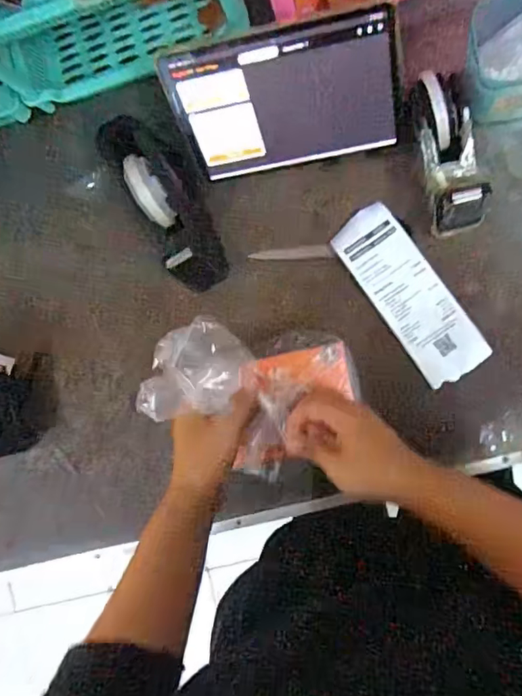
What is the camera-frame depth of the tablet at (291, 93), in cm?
57.5
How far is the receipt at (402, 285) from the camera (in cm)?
60.4
